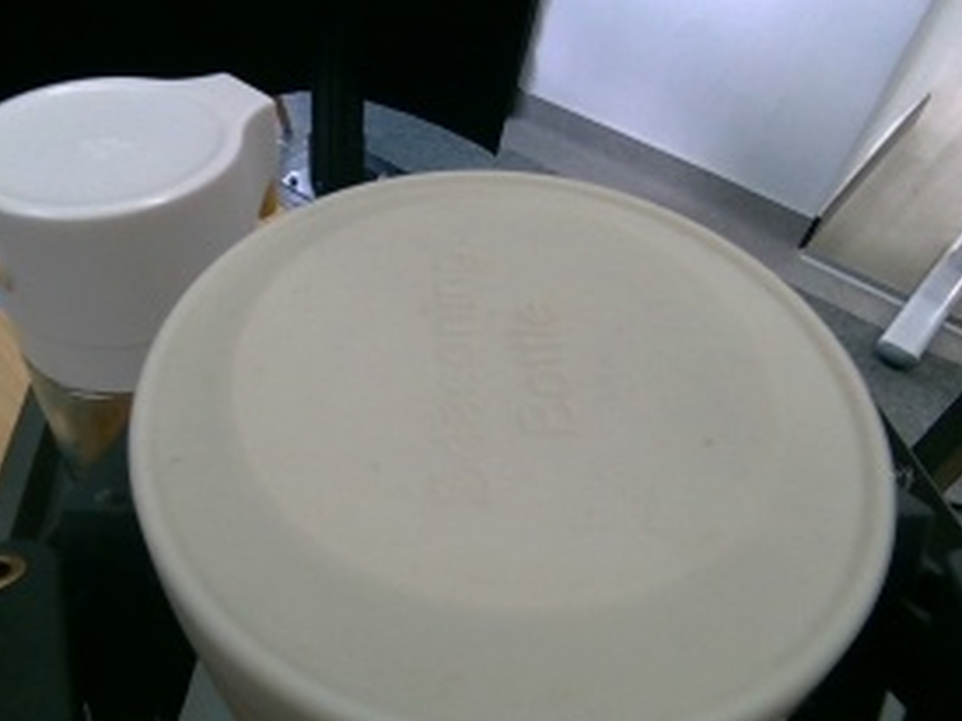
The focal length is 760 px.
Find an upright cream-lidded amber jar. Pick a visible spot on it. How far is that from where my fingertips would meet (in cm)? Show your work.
Where the fingertips would meet: pixel (444, 423), depth ≈ 11.2 cm
Upright cream-lidded amber jar: pixel (515, 467), depth ≈ 6.9 cm
Ahead = object depth - fingertip depth = 6.9 - 11.2 = -4.3 cm
Right of the fingertips ≈ 0.3 cm
Down from the fingertips ≈ 0.1 cm
Total distance = √(ahead² + right² + down²) = √((-4.3)² + 0.3² + 0.1²) = 4.3 cm
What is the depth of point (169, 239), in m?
0.137
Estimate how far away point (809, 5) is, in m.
1.455
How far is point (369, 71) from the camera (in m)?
1.527
